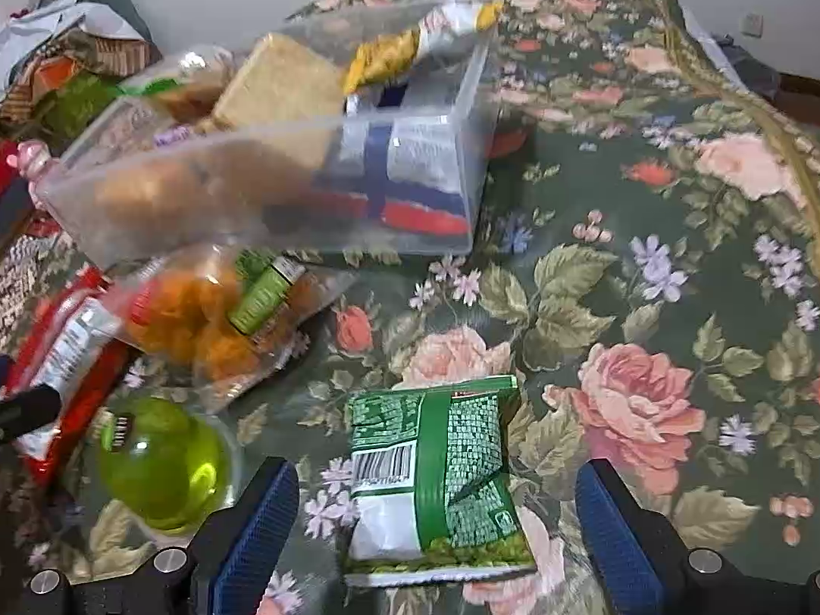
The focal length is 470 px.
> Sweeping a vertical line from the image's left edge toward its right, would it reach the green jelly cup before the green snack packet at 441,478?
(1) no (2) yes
2
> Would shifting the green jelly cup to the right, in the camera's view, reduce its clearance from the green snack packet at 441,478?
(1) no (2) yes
2
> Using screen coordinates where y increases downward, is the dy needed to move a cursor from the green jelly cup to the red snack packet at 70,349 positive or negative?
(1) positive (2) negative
2
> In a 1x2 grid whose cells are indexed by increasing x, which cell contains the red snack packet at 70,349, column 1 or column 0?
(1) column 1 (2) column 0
2
